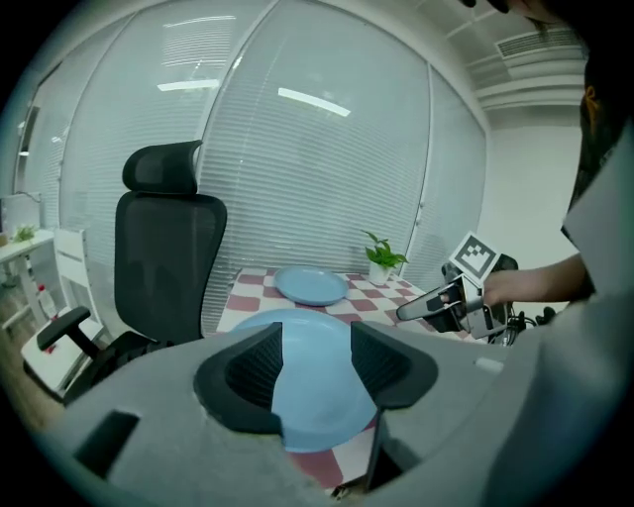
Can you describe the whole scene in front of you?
I'm looking at a table with a checked covering, two blue plates and a small potted plant, with one plate right between my gripper's jaws. A person on the right is holding another gripper over the table. Behind it are a black office chair and a wall of glass panels with blinds.

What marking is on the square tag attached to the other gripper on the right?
It has a blocky black-and-white marker pattern on it.

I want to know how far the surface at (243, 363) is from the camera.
From the lens, the surface at (243, 363) is about 6.1cm away.

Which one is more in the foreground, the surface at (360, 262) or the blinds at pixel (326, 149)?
Comparing the surface at (360, 262) with the blinds at pixel (326, 149), the nearer to the camera is the blinds at pixel (326, 149).

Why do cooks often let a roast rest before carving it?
Resting helps the meat hold on to its juices, so less runs out when it is cut.

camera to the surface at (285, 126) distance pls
From the viewpoint of this photo, the surface at (285, 126) is 48.3cm away.

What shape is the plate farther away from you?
Round, like a disc

